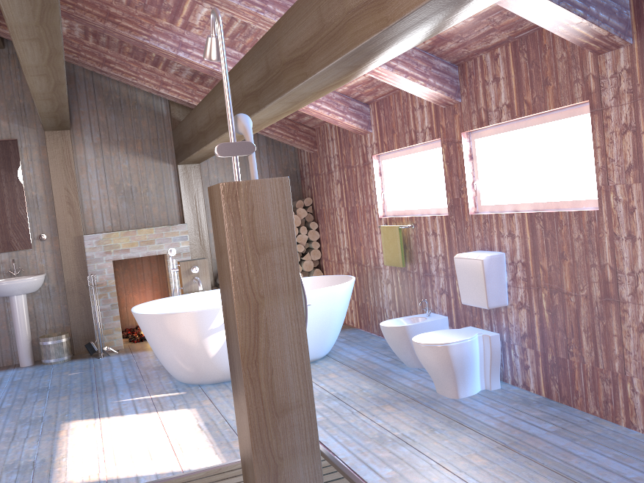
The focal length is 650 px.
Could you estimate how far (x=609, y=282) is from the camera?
3.44 metres

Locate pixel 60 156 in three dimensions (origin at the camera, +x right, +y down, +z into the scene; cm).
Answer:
(-284, -92, 708)

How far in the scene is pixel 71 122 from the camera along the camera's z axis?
720cm

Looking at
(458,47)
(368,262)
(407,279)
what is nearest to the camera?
(458,47)

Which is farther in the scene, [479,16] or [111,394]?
[111,394]

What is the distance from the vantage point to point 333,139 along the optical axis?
273 inches

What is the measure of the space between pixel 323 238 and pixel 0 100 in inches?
150

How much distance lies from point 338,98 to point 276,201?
3707 mm

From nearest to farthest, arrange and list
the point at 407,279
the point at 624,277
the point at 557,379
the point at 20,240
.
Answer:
the point at 624,277, the point at 557,379, the point at 407,279, the point at 20,240

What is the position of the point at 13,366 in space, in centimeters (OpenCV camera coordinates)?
(-327, 133, 694)

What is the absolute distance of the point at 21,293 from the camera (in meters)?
6.75

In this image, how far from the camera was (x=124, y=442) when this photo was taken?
4.14 meters

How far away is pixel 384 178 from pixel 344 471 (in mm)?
3267

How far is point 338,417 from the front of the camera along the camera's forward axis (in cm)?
415

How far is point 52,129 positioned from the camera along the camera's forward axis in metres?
6.96

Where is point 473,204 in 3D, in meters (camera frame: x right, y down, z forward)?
(1.08, -0.26, 4.63)

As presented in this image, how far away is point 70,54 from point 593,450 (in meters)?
5.88

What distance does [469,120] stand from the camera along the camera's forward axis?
4474mm

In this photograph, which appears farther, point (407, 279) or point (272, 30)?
point (407, 279)

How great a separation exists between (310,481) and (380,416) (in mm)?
1708

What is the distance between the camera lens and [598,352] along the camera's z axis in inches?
141

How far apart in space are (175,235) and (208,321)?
2.58m
